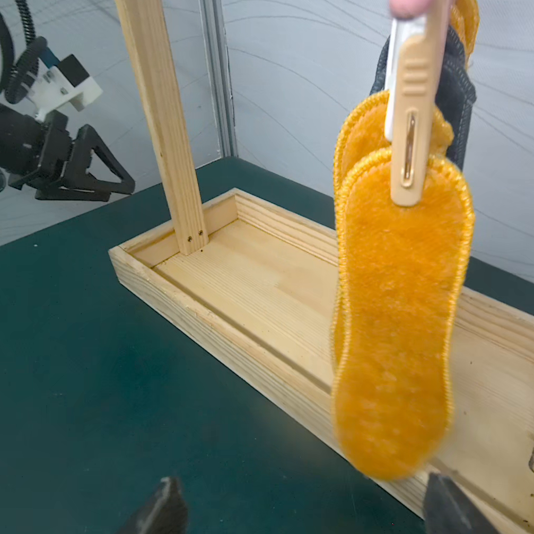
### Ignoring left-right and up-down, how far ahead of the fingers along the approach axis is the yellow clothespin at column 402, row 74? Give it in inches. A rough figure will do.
4 in

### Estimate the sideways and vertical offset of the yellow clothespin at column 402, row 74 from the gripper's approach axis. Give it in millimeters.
right: 37 mm, up: 96 mm

